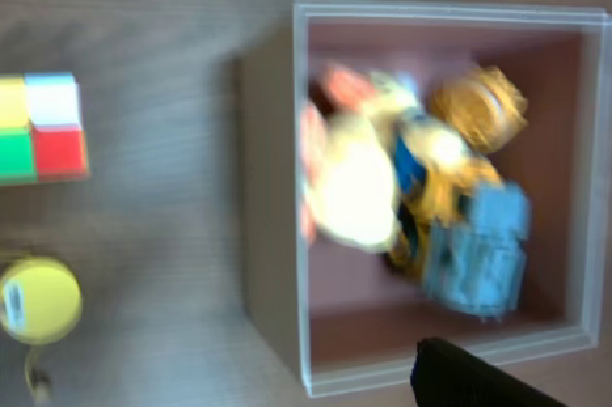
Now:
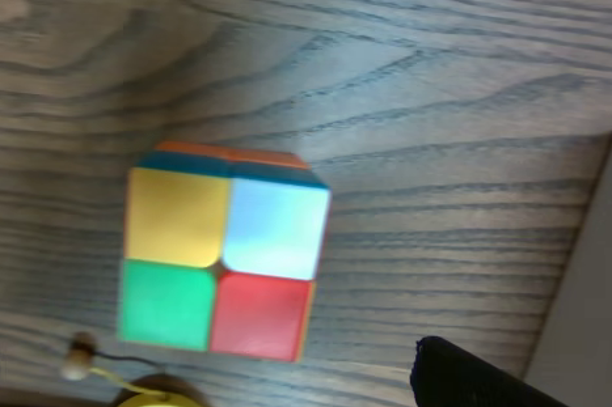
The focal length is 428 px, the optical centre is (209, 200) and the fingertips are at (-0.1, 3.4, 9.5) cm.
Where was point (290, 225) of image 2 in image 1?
[60, 97]
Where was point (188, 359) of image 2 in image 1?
[43, 232]
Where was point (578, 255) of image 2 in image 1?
[247, 116]
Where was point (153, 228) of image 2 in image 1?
out of view
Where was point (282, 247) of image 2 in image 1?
[59, 109]
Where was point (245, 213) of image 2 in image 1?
[36, 95]
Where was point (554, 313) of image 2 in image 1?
[248, 152]
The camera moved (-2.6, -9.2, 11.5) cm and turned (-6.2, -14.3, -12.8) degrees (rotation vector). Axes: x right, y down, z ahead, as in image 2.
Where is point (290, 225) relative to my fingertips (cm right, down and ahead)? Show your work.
Match in image 1: (60, 97)
Lens distortion: small
With the camera's turn undone = (60, 97) rotated by (6.2, 14.3, 12.8) degrees = (199, 34)
Shift in y = 34 - 225 = -191 px
Pixels from centre = 34 - 200 = -166 px
Depth = (focal length * move down - pixels from centre * move ahead) / shift = (428 * (-9.2) - (-166) * 11.5) / (-191) = (-3937.6 - (-1909)) / (-191) = -2028.6 / (-191) = 10.6 cm
Right of the camera = (x - centre x) * depth / focal length = (290 - 209) * 10.6 / 428 = 2.0 cm
Down from the camera = (y - centre y) * depth / focal length = (225 - 200) * 10.6 / 428 = 0.6 cm
From the fingertips = (right, down, depth) - fingertips = (2.0, 0.6, 10.6) - (-0.1, 3.4, 9.5) = (2.1, -2.8, 1.1) cm
Is that point where the fingertips would close? no
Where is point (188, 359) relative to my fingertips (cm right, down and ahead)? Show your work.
Match in image 1: (43, 232)
Lens distortion: small
With the camera's turn undone = (43, 232) rotated by (6.2, 14.3, 12.8) degrees = (159, 161)
Shift in y = 161 - 359 = -198 px
Pixels from centre = 161 - 200 = -39 px
Depth = (focal length * move down - pixels from centre * move ahead) / shift = (428 * (-9.2) - (-39) * 11.5) / (-198) = (-3937.6 - (-448.5)) / (-198) = -3489.1 / (-198) = 17.6 cm
Right of the camera = (x - centre x) * depth / focal length = (188 - 209) * 17.6 / 428 = -0.9 cm
Down from the camera = (y - centre y) * depth / focal length = (359 - 200) * 17.6 / 428 = 6.5 cm
From the fingertips = (right, down, depth) - fingertips = (-0.9, 6.5, 17.6) - (-0.1, 3.4, 9.5) = (-0.8, 3.1, 8.1) cm
Is that point where the fingertips would close? no
